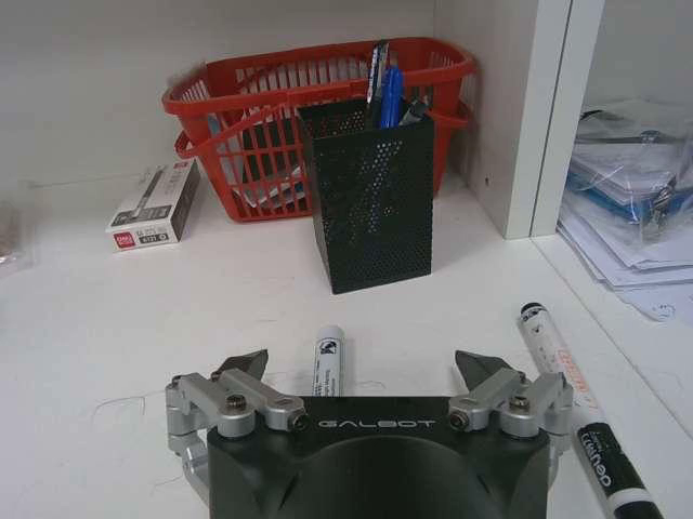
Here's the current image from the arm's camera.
Determine whether the point at 214,289 is located at a distance greater than 42 cm from the camera.
=> no
How far back from the lens is the point at 426,134?
=> 23.8 cm
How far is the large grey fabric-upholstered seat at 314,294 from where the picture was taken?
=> not in this picture
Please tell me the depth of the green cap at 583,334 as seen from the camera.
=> not in the image
